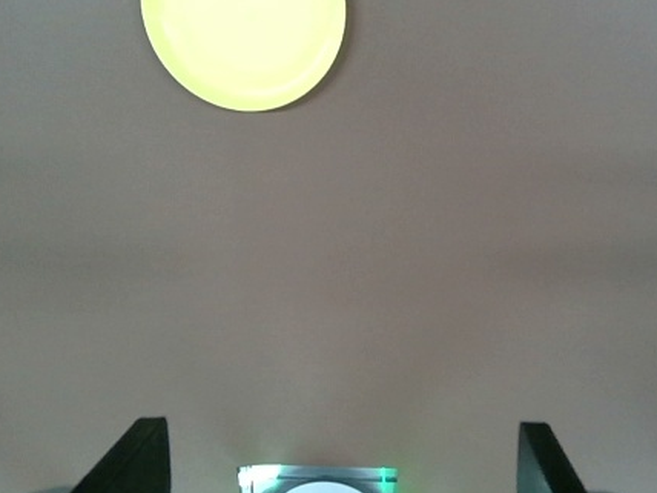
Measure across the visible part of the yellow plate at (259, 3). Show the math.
Physical size ≈ 18.6 cm
Opposite edges: (141, 3), (344, 3)
Size in the image = 344 - 141 = 203 px
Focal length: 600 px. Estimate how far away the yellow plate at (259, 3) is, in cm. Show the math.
Distance = focal length * physical size / size in the image = 600 * 18.6 / 203 = 55.0 cm
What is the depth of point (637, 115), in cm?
58.7
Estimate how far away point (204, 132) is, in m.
0.59
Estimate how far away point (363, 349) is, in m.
0.68
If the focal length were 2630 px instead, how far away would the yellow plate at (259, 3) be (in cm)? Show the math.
Distance = focal length * physical size / size in the image = 2630 * 18.6 / 203 = 241.0 cm
